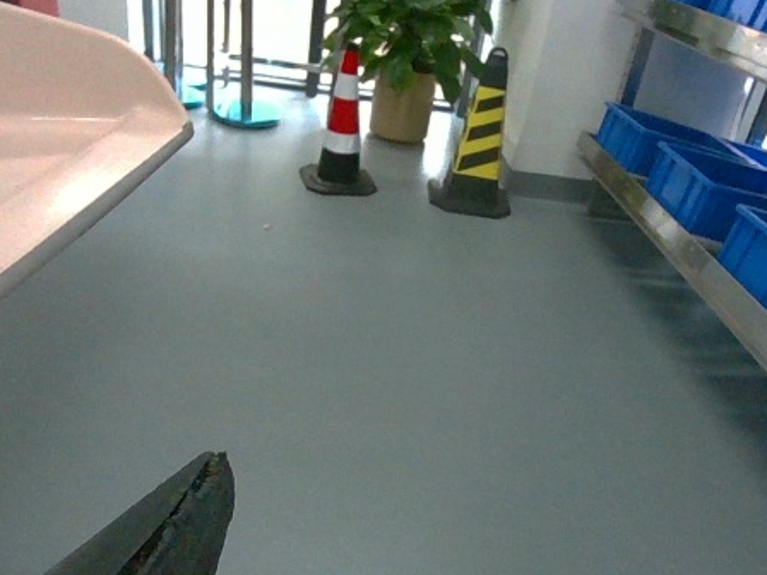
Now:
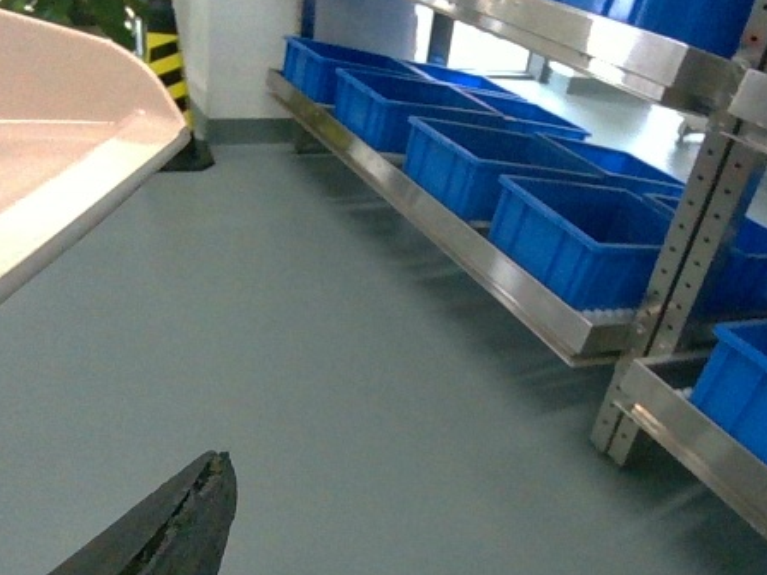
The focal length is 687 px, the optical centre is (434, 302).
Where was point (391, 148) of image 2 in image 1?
[707, 232]
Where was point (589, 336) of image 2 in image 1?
out of view
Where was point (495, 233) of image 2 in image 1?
out of view
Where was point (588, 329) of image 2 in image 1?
out of view
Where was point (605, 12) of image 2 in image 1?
out of view
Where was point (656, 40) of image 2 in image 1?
out of view
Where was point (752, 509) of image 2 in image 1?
out of view
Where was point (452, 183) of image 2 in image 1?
out of view
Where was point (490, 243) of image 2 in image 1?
out of view
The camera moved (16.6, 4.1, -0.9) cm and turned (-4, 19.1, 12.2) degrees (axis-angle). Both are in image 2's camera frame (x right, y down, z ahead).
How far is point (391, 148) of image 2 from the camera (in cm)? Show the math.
Match in image 1: (707, 232)
Lens distortion: small
Corrected for the turn = (707, 232) rotated by (4, -19.1, -12.2) degrees = (444, 160)
Disparity in x = 444 - 391 = 53 px
Pixels from centre = 444 - 434 = 10 px
Depth = (focal length * move right - pixels from centre * move ahead) / disparity = (687 * 16.6 - 10 * (-0.9)) / 53 = (11404.2 - (-9)) / 53 = 11413.2 / 53 = 215.3 cm
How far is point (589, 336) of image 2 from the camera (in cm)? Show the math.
Match in image 1: out of view, so can't triangulate
Depth ≈ 142.9 cm
